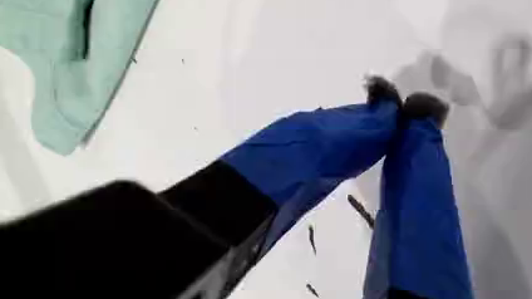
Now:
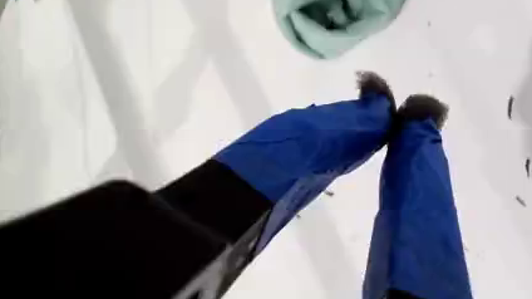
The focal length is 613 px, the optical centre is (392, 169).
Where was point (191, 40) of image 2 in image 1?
out of view
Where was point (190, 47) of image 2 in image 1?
out of view
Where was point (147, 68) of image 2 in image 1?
out of view
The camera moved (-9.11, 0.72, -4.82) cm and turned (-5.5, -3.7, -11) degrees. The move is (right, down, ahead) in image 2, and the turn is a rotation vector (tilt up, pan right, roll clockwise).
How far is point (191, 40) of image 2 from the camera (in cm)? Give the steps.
Match in image 1: out of view, so can't triangulate
Estimated depth: about 47.3 cm
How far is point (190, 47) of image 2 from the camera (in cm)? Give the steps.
Match in image 1: out of view, so can't triangulate
Estimated depth: about 47.3 cm
